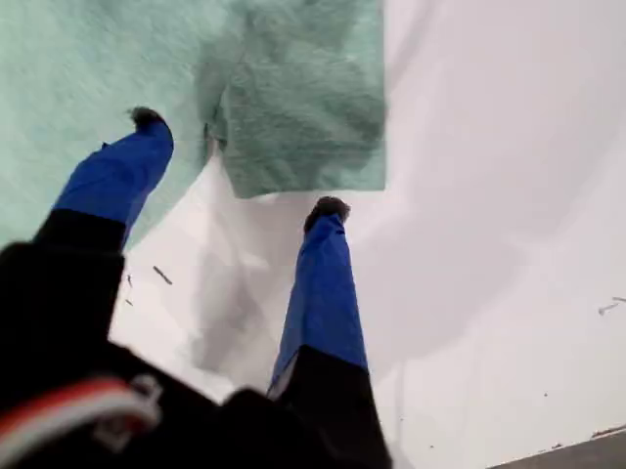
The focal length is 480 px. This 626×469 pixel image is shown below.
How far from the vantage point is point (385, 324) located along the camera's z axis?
28.0cm

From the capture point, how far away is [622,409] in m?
0.27
